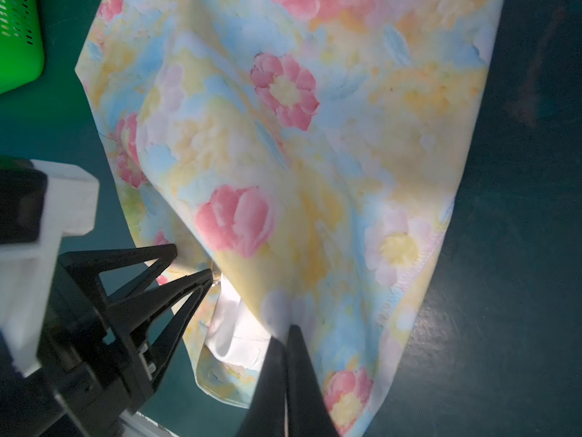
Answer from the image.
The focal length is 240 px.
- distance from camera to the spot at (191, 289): 7.0 inches.
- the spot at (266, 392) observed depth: 2.8 inches.
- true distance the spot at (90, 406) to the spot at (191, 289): 3.0 inches.
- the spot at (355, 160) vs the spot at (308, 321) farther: The spot at (355, 160).
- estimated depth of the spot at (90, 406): 4.6 inches.
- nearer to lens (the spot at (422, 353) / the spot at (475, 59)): The spot at (475, 59).
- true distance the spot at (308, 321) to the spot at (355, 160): 3.8 inches.
